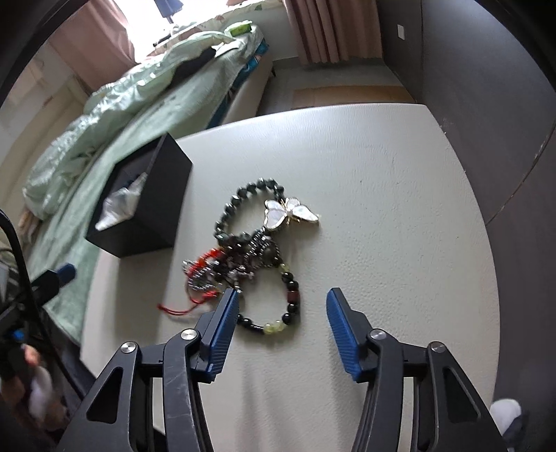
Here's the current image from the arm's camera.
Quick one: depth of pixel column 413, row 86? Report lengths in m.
0.745

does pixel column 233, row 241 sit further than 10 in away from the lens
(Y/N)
N

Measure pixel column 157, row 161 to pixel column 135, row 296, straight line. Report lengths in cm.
14.0

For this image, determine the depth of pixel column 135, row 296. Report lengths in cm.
18.1

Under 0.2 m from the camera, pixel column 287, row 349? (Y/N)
Y

